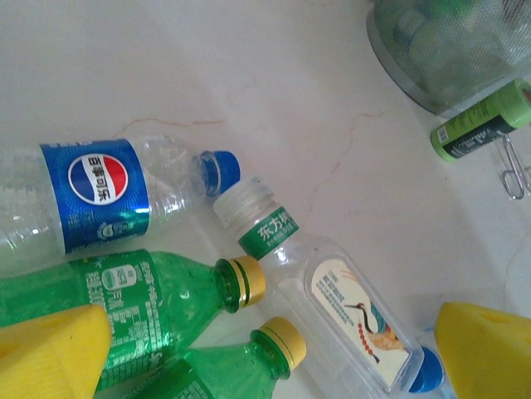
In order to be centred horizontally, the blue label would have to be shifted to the right.
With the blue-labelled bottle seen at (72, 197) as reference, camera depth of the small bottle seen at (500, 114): farther.
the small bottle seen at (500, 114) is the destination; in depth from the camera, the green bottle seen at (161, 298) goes farther
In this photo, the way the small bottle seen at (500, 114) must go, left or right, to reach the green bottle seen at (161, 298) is left.
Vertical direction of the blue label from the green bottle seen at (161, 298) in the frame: up
